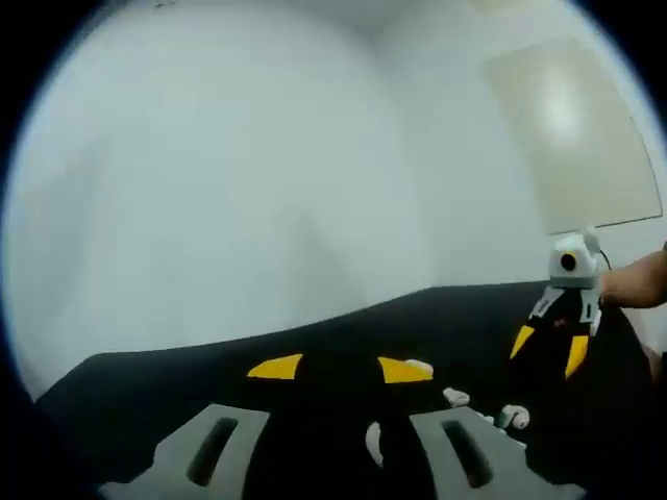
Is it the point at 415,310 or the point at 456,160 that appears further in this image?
the point at 456,160

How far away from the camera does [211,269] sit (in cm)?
45.7

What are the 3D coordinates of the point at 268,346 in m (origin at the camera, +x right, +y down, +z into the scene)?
(-0.148, 0.181, 0.399)

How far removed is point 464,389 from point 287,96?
872 millimetres

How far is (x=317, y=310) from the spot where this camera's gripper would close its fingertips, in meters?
0.498

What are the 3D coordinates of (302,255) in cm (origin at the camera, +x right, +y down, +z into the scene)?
(-10.8, -0.1, 59.8)

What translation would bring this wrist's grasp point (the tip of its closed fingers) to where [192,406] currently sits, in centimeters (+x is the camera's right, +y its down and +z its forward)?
(-17.0, 12.4, 4.0)

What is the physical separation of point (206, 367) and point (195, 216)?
0.347 metres

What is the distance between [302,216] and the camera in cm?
60.8

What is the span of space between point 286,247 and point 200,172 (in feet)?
1.020

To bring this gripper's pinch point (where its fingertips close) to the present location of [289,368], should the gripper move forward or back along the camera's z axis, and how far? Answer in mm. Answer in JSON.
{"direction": "back", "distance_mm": 34}

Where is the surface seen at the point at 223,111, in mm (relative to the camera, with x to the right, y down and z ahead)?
(-352, -428, 481)

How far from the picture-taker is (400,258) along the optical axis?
2.695 feet

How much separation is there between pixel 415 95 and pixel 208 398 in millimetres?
1252

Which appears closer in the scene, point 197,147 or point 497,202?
point 197,147

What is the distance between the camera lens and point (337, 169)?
690mm

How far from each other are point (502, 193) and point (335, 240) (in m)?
0.624

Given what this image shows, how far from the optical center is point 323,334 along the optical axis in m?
0.448

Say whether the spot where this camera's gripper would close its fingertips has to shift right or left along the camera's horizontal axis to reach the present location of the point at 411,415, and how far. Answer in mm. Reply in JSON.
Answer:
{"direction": "right", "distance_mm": 25}

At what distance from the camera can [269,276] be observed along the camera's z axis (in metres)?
0.540

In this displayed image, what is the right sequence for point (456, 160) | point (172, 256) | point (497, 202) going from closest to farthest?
point (172, 256) < point (497, 202) < point (456, 160)

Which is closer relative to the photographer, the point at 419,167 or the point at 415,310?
the point at 415,310

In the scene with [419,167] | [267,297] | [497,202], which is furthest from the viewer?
[419,167]

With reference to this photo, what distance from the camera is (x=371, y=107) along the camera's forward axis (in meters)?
0.827

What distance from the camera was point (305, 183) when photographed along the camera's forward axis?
62.1cm

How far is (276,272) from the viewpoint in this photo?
55.2cm

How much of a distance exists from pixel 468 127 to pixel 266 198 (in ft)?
2.623
